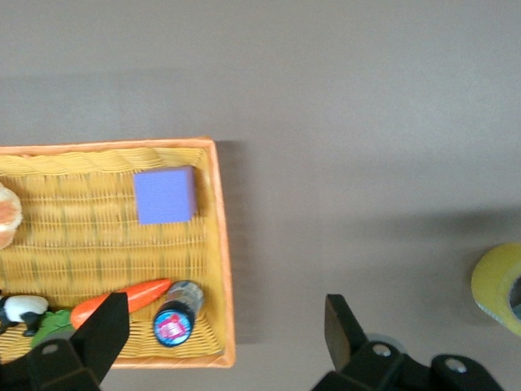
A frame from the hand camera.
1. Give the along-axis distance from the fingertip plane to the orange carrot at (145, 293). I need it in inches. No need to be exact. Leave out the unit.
11
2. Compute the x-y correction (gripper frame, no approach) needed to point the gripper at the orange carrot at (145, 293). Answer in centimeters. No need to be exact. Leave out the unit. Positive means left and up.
[13, -10]
